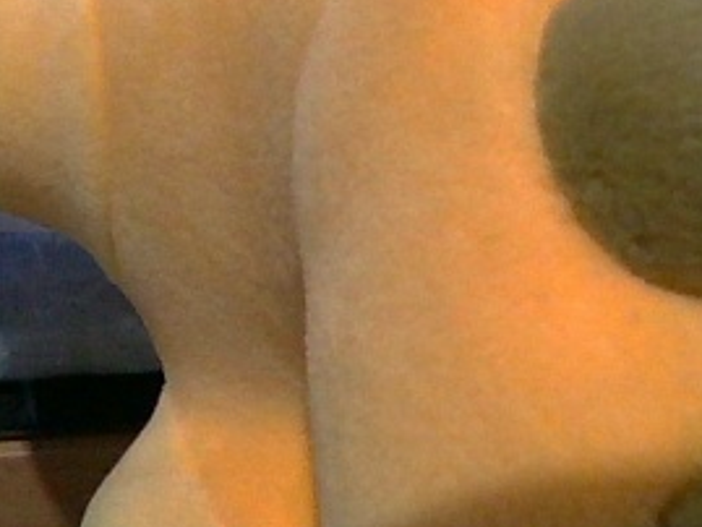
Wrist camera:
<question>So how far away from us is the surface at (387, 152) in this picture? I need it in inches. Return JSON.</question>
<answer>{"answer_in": 2.4}</answer>
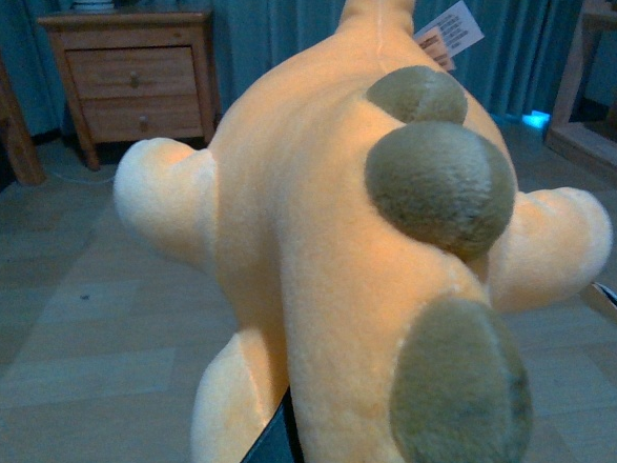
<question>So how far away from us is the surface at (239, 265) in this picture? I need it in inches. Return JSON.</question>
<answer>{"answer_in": 4.8}</answer>
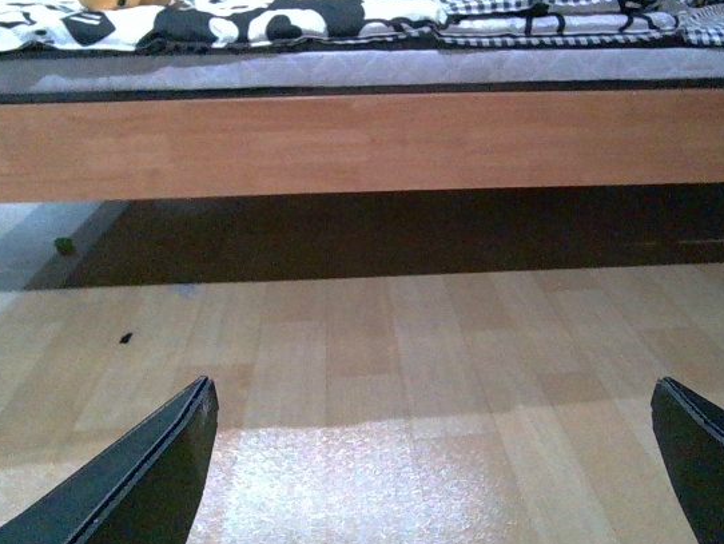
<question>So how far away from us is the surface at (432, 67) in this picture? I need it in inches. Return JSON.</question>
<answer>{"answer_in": 34.5}</answer>
